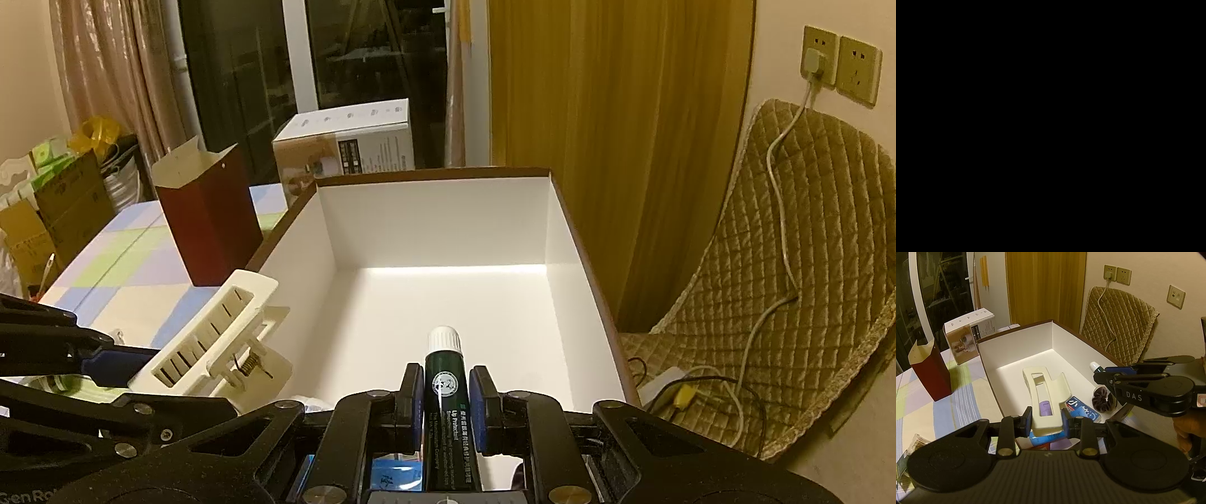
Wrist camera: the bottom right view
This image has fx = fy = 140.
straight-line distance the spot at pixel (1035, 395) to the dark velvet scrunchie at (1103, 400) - 21.7 centimeters
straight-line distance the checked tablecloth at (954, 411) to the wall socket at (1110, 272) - 91.3 centimeters
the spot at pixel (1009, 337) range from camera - 39.4 centimeters
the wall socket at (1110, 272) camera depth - 58.0 centimeters
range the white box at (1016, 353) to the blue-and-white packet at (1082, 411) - 27.0 centimeters
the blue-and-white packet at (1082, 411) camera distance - 29.2 centimeters
